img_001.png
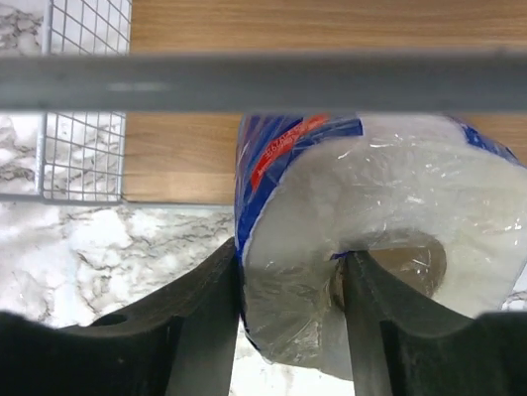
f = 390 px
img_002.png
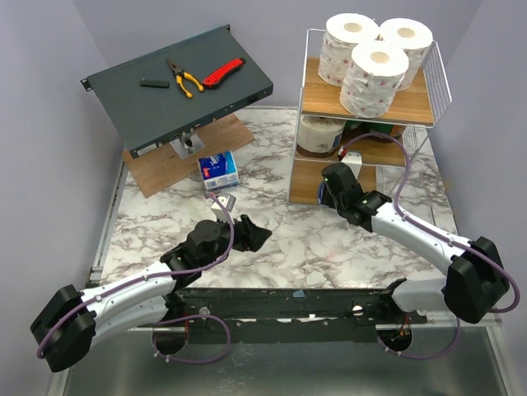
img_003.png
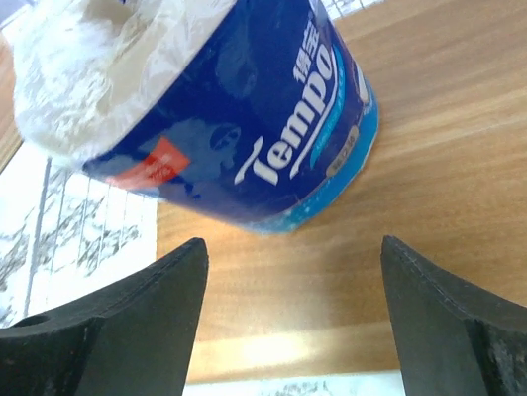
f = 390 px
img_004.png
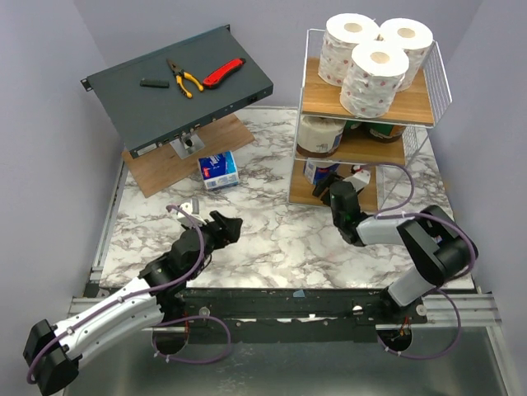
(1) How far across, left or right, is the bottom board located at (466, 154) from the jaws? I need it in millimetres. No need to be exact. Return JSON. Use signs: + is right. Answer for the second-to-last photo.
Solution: {"right_mm": 77}
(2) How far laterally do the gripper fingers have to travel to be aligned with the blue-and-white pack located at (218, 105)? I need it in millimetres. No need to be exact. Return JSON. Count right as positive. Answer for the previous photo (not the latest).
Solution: {"right_mm": -20}
